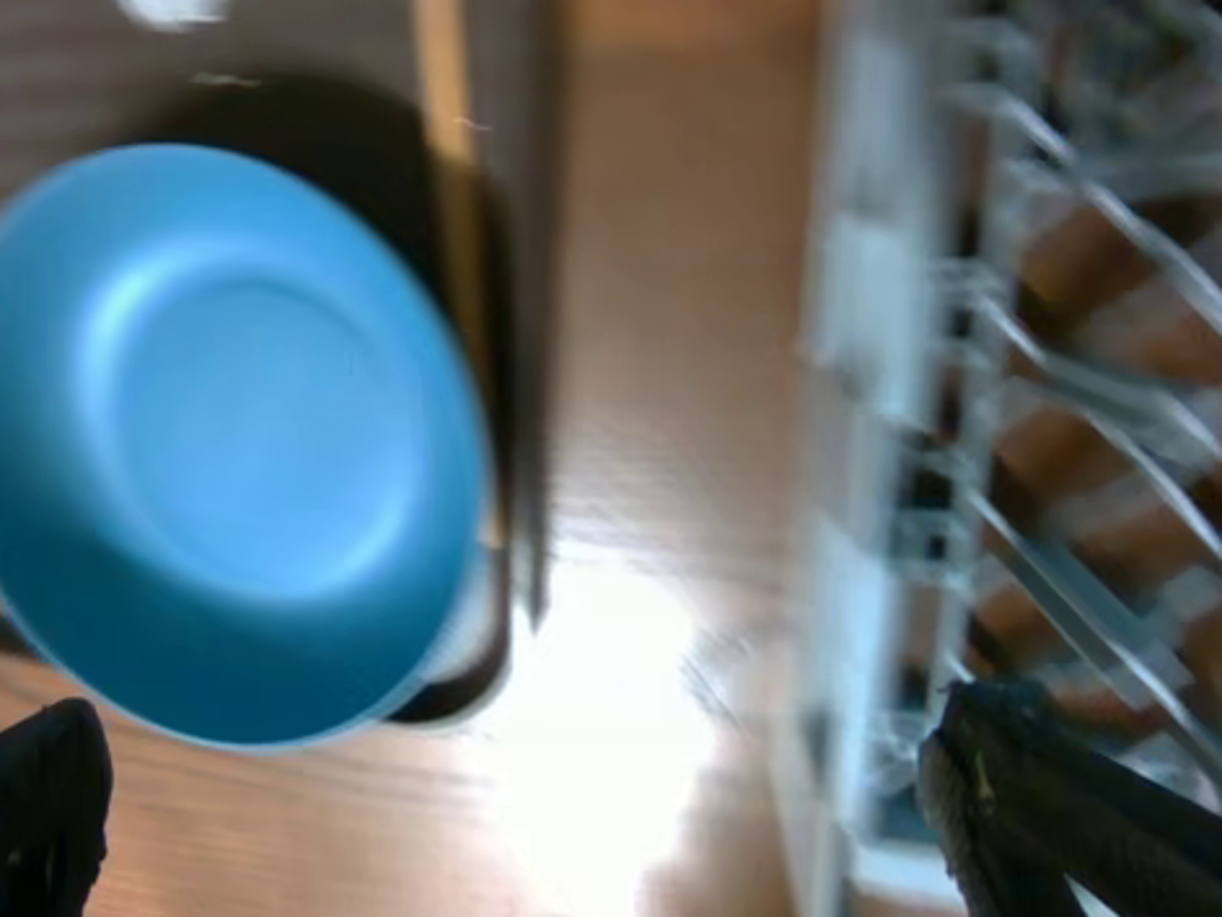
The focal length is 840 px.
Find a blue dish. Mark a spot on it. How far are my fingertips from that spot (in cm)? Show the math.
Where the fingertips would meet: pixel (500, 771), depth: about 9.5 cm
Blue dish: pixel (213, 436), depth: about 31.9 cm
Ahead = object depth - fingertip depth = 31.9 - 9.5 = 22.4 cm
Right of the fingertips: about -11.0 cm
Down from the fingertips: about -4.5 cm
Straight-line distance = sqrt(ahead^2 + right^2 + down^2) = sqrt(22.4^2 + (-11.0)^2 + (-4.5)^2) = 25.4 cm
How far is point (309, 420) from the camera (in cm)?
30.7
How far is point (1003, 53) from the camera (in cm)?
21.8
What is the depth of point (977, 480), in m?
0.244
